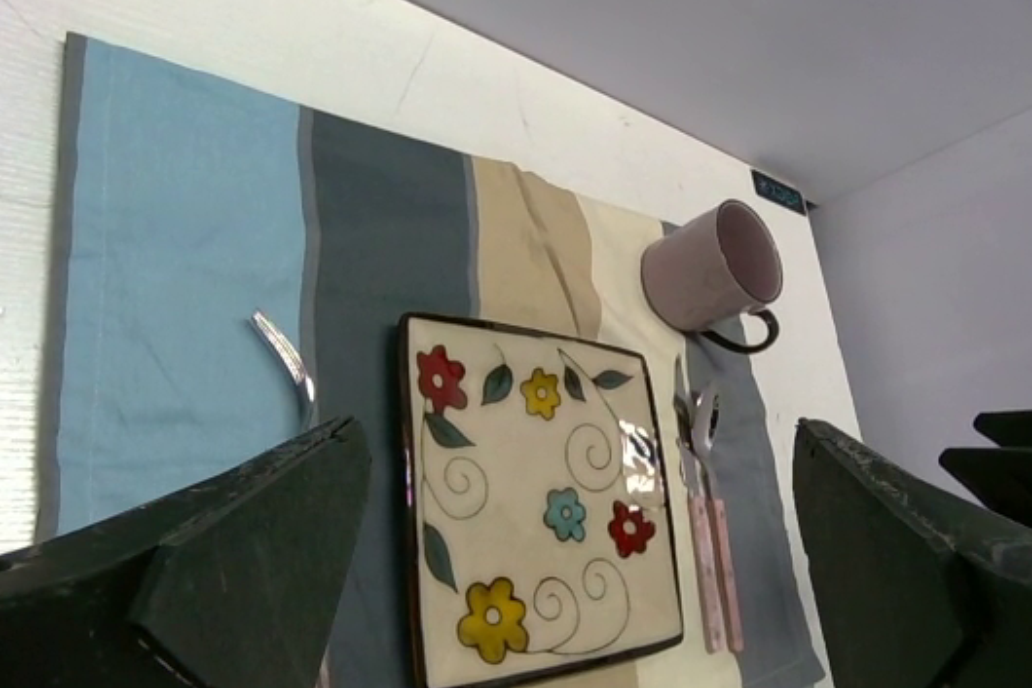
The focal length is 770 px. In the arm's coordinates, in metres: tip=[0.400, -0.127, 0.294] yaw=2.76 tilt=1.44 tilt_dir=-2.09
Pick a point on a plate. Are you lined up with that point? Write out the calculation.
Plate: pixel (544, 542)
Where the gripper would land if lowered vertically: (135, 608)
Gap right in the image ~ 0.213 m
Gap up in the image ~ 0.067 m
Image right, in the arm's axes = (cos(yaw), sin(yaw)) = (cos(2.76), sin(2.76)) = (-0.928, 0.372)
Image up, in the arm's axes = (-sin(yaw), cos(yaw)) = (-0.372, -0.928)
Move = gap right * image right + gap up * image up = 0.213 * (-0.928, 0.372) + 0.067 * (-0.372, -0.928) = (-0.223, 0.017) m
Goal = tip + move = (0.400, -0.127) + (-0.223, 0.017) = (0.177, -0.110) m
Distance to move = sqrt((-0.223)**2 + 0.017**2) = 0.224 m
Lined up (within 0.02 m)? 0.224 >= 0.02, so no
